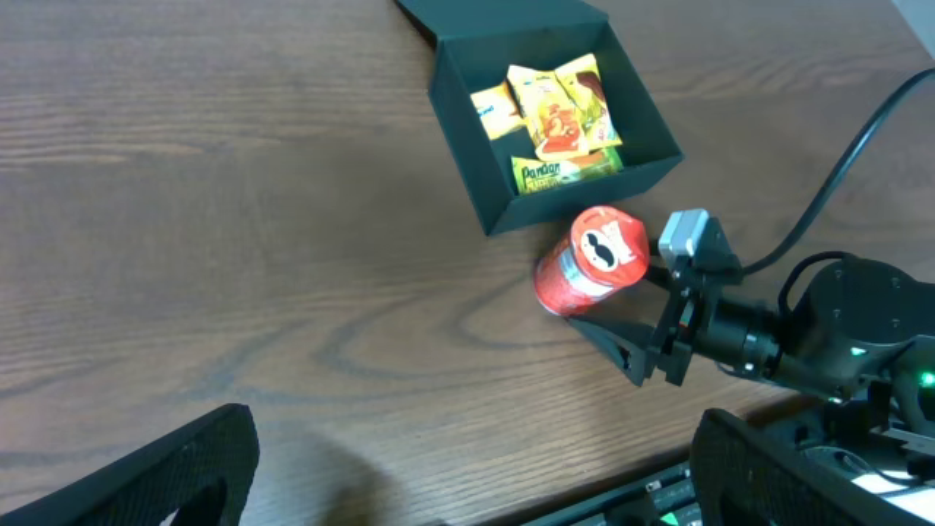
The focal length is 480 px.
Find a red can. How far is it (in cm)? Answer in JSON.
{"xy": [595, 263], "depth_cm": 38.0}
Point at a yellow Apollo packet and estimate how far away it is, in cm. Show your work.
Location: (579, 78)
Edge pixels: (574, 62), (602, 146)
Size in pixels = √((602 - 574)² + (146 - 62)²) = 89 px
Actual size ≈ 10.1 cm
Distance from the camera = focal length · actual size / size in pixels = 480 · 10.1 / 89 = 54.5 cm
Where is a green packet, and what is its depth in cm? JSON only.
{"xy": [541, 176], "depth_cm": 48.7}
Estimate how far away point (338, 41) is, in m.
0.52
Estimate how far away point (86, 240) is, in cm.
39.5
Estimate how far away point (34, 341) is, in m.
0.36
